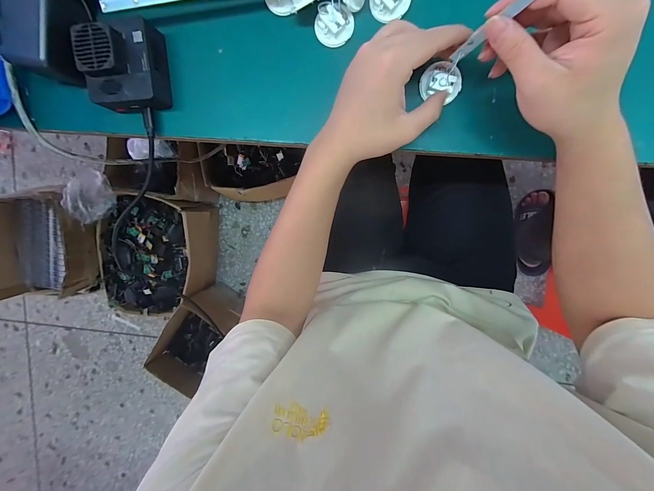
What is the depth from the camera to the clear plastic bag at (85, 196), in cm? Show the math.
Edges: (105, 175), (68, 213)
Real span parallel to the image plane ≈ 15.4 cm
Span in the image = √((105 − 68)² + (213 − 175)²) = 53 px
Focal length ≈ 280 px
Distance = focal length × real span / span in the image = 280 × 15.4 / 53 = 81.4 cm
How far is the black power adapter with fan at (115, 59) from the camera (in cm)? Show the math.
Edges: (75, 64), (167, 64)
Real span parallel to the image plane ≈ 9.5 cm
Span in the image = 167 − 75 = 92 px
Distance = focal length × real span / span in the image = 280 × 9.5 / 92 = 28.9 cm
